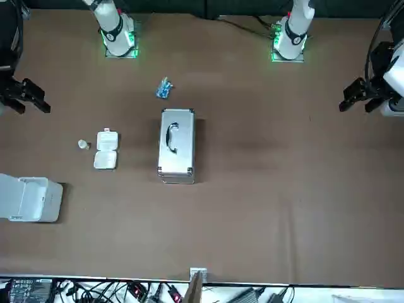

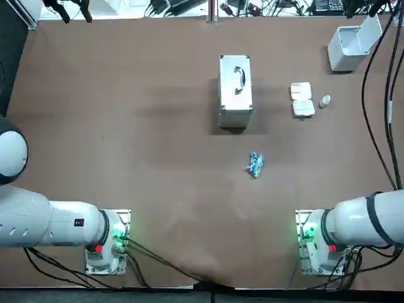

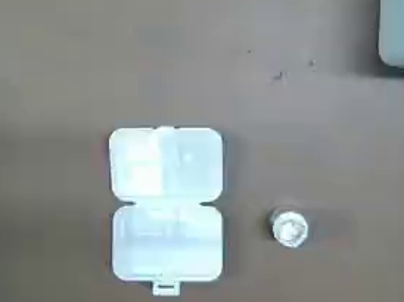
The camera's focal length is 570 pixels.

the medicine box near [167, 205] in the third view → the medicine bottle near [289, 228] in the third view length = 4.9 inches
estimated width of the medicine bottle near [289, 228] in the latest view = 1.5 inches
